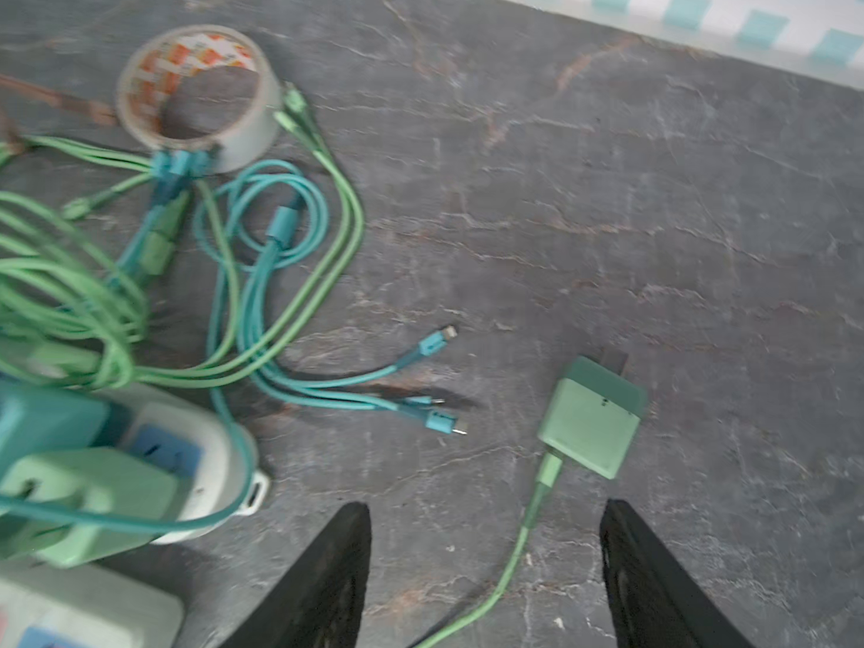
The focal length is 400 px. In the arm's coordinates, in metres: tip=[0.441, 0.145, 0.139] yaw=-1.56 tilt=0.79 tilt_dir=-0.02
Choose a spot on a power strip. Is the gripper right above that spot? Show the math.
Power strip: at (20, 615)
Spot straight below the gripper: (482, 490)
Offset right in the picture ≈ -0.195 m
Offset up in the picture ≈ -0.045 m
Picture right, in the arm's axes = (cos(yaw), sin(yaw)) = (cos(-1.56), sin(-1.56)) = (0.011, -1.000)
Picture up, in the arm's axes = (-sin(yaw), cos(yaw)) = (1.000, 0.011)
Move = offset right × picture right + offset up × picture up = -0.195 × (0.011, -1.000) + (-0.045) × (1.000, 0.011) = (-0.047, 0.195) m
Goal = tip + move = (0.441, 0.145) + (-0.047, 0.195) = (0.394, 0.340) m
Distance to move = √((-0.047)² + 0.195²) = 0.201 m
Lined up (within 0.02 m)? 0.201 ≥ 0.02, so no
